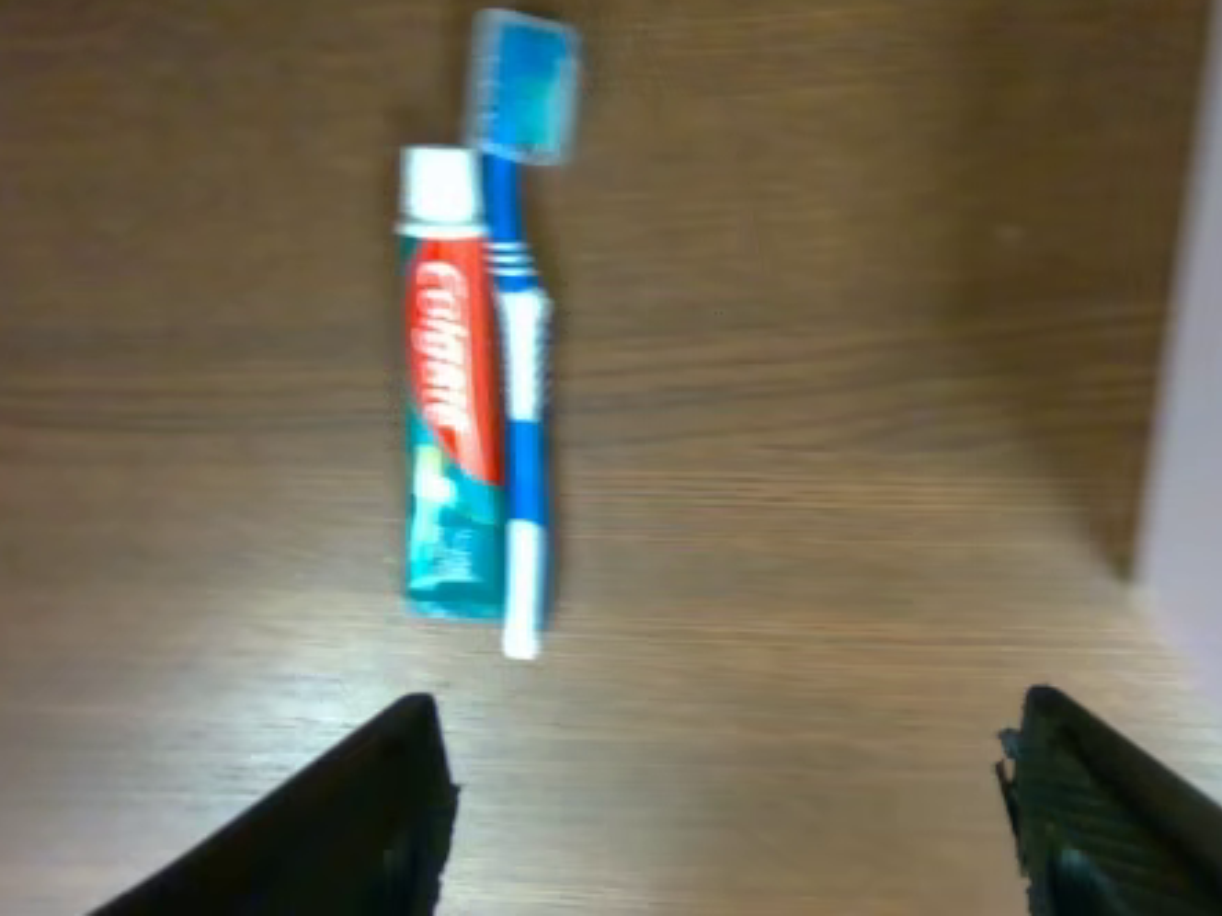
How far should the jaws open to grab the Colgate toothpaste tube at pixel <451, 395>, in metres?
Probably around 0.024 metres.
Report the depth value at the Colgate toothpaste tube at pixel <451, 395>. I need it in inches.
Roughly 9.8 inches.
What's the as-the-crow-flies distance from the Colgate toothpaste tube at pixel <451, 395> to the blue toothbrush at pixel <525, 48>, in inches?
3.7 inches or so.
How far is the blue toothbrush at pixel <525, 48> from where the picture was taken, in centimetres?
The depth is 22.7 centimetres.
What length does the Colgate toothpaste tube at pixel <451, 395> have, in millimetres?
Estimated 139 millimetres.
